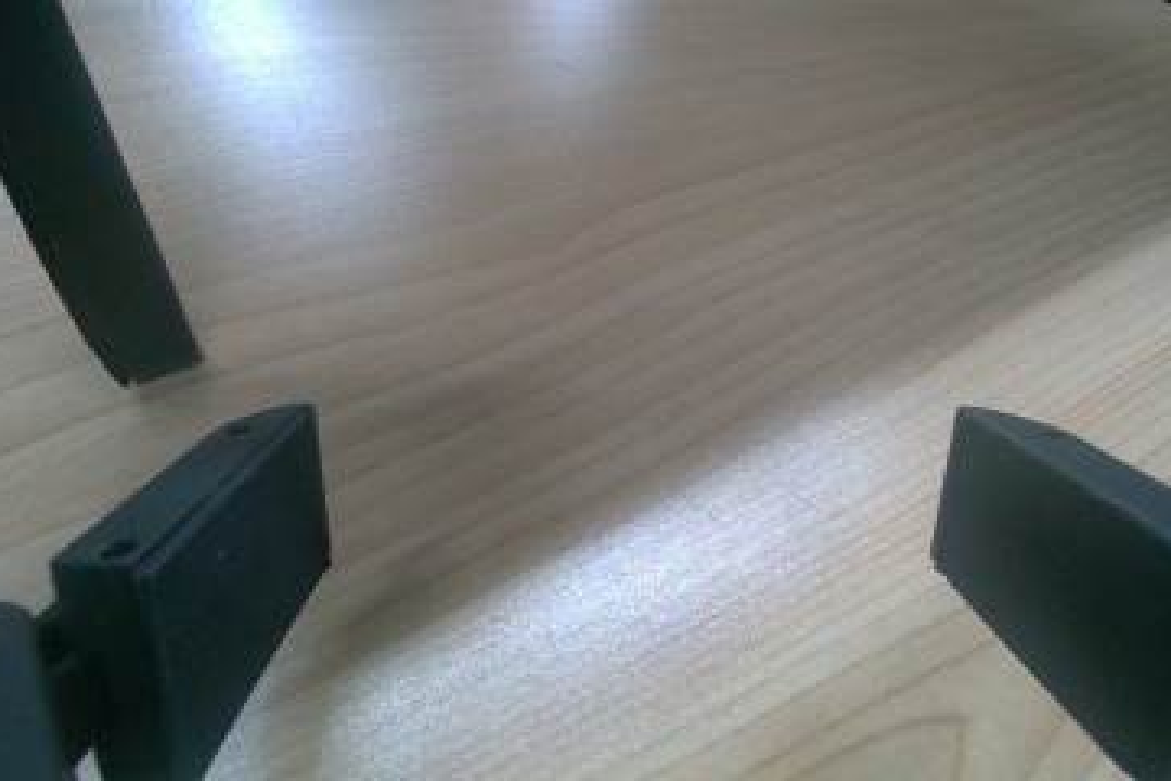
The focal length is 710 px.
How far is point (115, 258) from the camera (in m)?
0.10
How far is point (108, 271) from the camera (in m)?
0.11
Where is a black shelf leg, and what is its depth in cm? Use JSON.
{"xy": [69, 180], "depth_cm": 9.3}
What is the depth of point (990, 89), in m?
0.25
